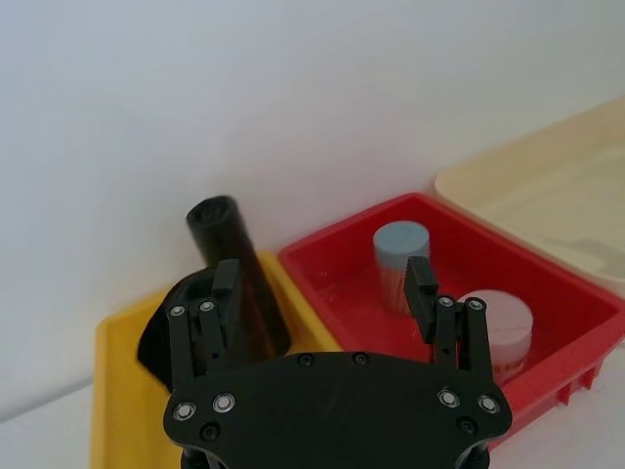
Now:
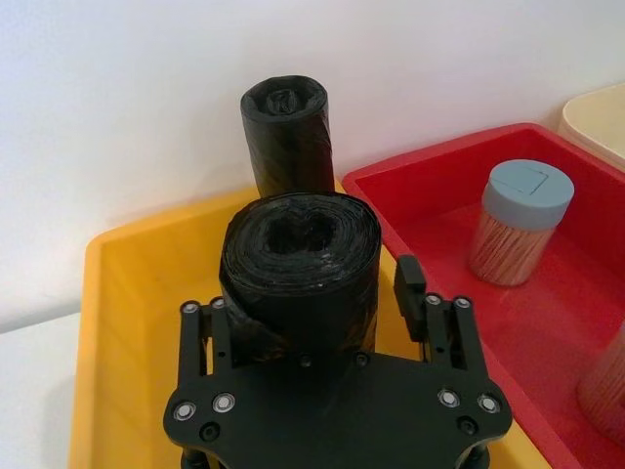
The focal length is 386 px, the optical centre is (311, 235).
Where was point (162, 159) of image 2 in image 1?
[145, 260]
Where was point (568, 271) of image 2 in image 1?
[457, 296]
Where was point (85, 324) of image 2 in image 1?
[97, 386]
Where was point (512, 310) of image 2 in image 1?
[417, 331]
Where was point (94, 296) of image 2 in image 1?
[102, 363]
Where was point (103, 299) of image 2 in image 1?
[108, 365]
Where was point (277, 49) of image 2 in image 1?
[213, 178]
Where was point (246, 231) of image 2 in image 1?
[182, 290]
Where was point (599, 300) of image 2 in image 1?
hidden
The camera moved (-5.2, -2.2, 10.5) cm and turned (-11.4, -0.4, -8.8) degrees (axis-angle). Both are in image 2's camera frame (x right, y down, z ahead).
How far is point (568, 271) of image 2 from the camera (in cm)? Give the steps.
Match in image 1: (457, 296)
Lens distortion: small
Corrected for the turn = (457, 296) rotated by (11.4, 0.4, 8.8) degrees = (453, 241)
Shift in x = 453 - 568 = -115 px
Pixels from centre = 453 - 311 = 142 px
Depth = (focal length * move right - pixels from centre * move ahead) / shift = (386 * (-5.2) - 142 * 10.5) / (-115) = (-2007.2 - 1491) / (-115) = -3498.2 / (-115) = 30.4 cm
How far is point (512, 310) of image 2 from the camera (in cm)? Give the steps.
Match in image 1: (417, 331)
Lens distortion: small
Corrected for the turn = (417, 331) rotated by (11.4, 0.4, 8.8) degrees = (407, 267)
Shift in x = 407 - 512 = -105 px
Pixels from centre = 407 - 311 = 96 px
Depth = (focal length * move right - pixels from centre * move ahead) / shift = (386 * (-5.2) - 96 * 10.5) / (-105) = (-2007.2 - 1008) / (-105) = -3015.2 / (-105) = 28.7 cm
